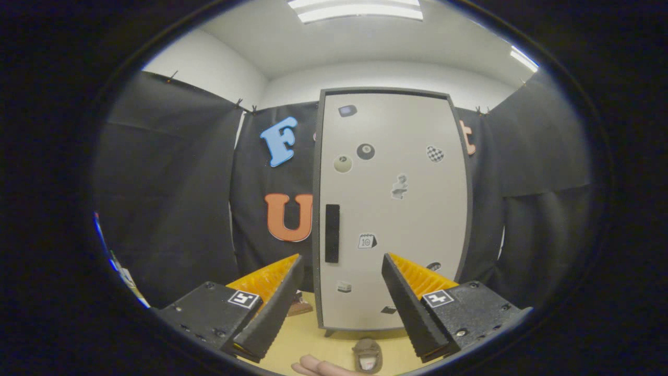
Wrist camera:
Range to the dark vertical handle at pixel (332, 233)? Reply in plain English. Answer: Depth: 14.5 inches.
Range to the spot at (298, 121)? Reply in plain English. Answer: Depth: 40.3 inches.
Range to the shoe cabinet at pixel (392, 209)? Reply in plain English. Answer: Depth: 14.0 inches.
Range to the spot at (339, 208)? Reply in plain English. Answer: Depth: 14.7 inches.
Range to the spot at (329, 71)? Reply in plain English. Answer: Depth: 69.0 inches.
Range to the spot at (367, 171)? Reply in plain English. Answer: Depth: 14.8 inches.
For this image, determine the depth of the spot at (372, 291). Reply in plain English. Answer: 13.3 inches.
